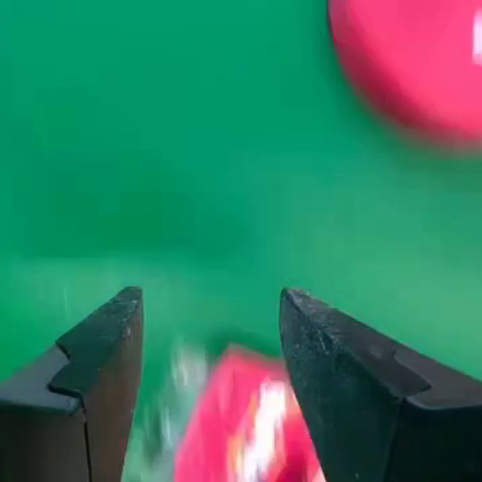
**From the tips of the fingers, how far forward along the approach axis is the red packet? Tell me briefly.**
7.5 cm.

**What vertical correction in the tool frame aligns the tool tip with the red packet? Tell me briefly.**
Approximately 11.9 cm down.

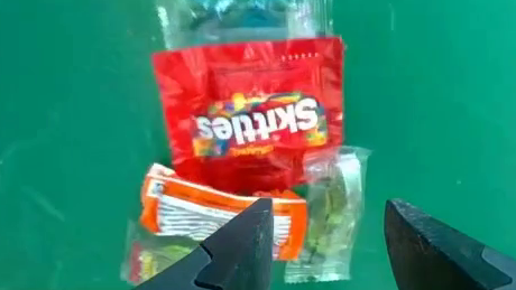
**From the tips of the fingers, how far forward along the approach axis is the red candy packet? Tell me briefly.**
6.6 cm.

**What vertical correction in the tool frame aligns the tool tip with the red candy packet? Tell me briefly.**
Approximately 2.6 cm up.

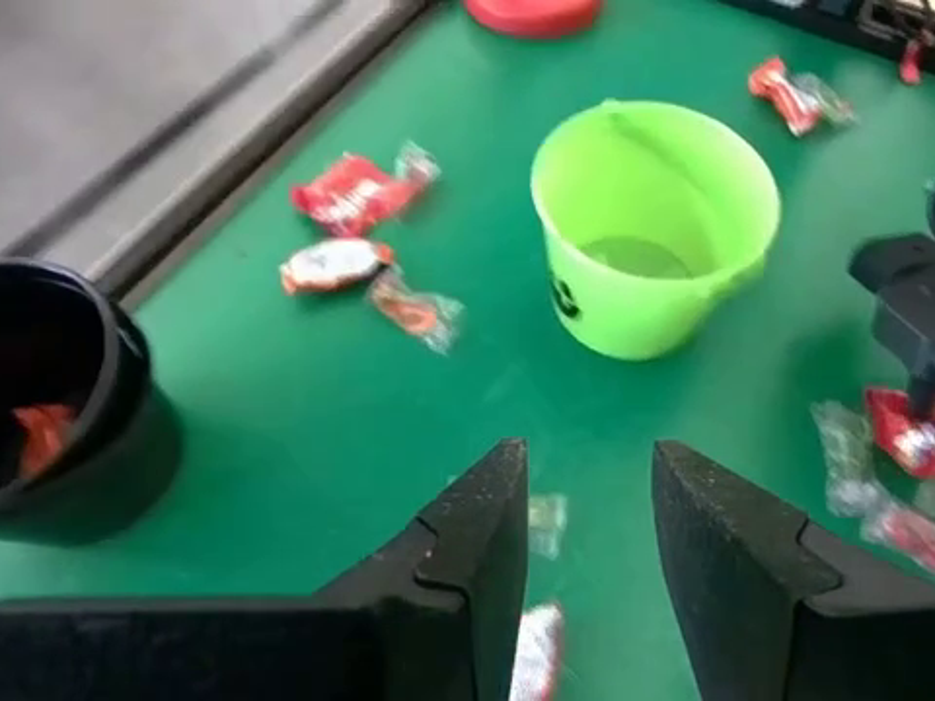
**From the tips of the fingers, how far forward along the approach axis is the black cup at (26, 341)? Tell me briefly.**
26.5 cm.

